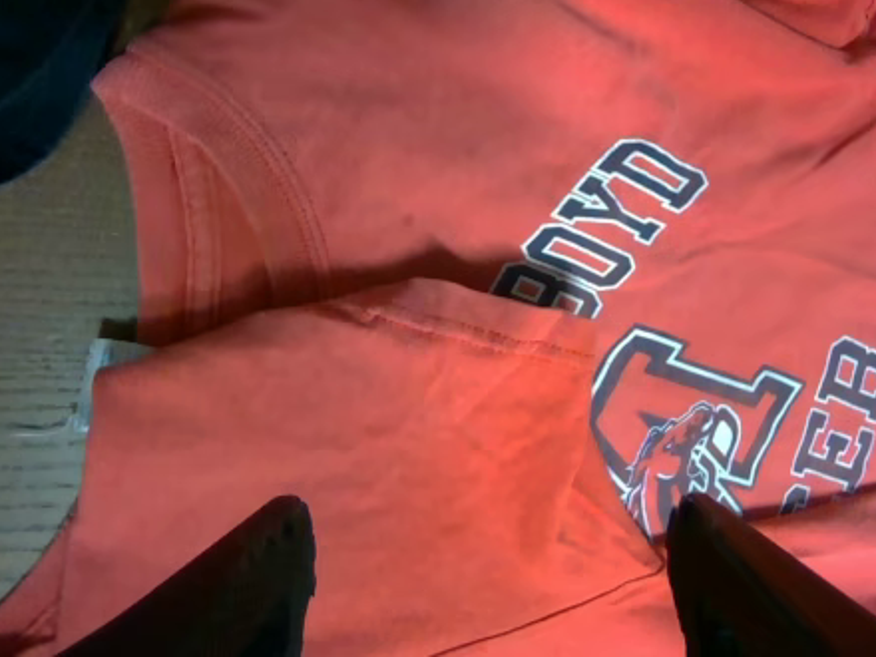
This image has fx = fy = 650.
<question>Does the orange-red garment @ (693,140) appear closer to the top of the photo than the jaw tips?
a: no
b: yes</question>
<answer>b</answer>
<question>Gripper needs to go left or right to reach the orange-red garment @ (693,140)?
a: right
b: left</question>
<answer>a</answer>
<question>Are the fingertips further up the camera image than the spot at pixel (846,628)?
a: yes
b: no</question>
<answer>a</answer>
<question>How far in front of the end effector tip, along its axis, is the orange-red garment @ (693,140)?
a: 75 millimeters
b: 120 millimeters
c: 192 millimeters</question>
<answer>c</answer>
